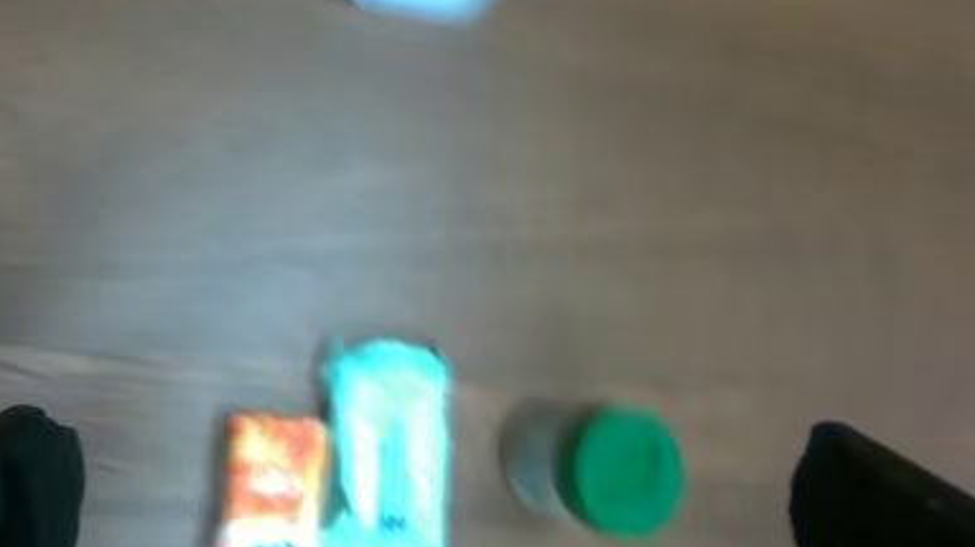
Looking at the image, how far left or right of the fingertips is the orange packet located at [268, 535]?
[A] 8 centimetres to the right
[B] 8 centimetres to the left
B
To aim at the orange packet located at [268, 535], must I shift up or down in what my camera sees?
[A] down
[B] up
A
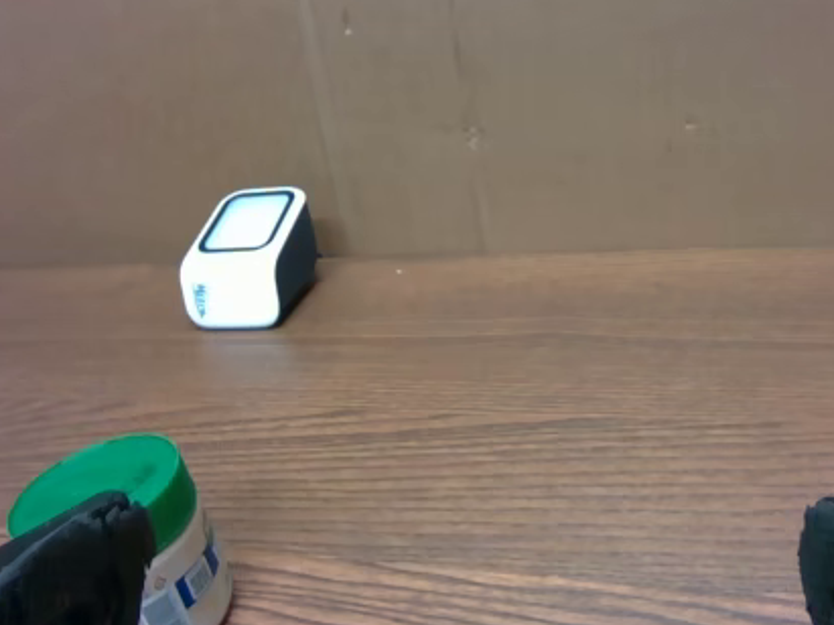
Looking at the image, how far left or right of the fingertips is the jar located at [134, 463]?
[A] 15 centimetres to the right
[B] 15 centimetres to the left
B
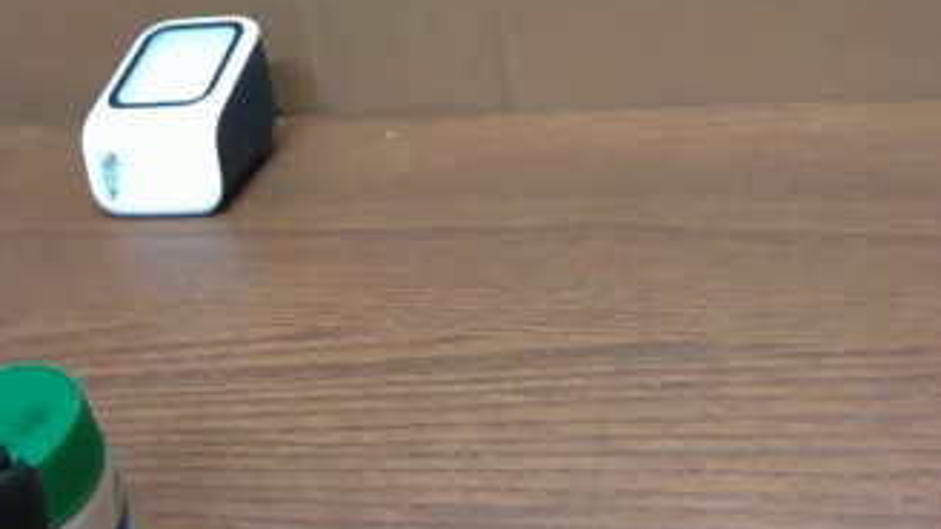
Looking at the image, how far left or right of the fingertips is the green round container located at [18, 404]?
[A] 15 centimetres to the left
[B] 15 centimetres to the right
A
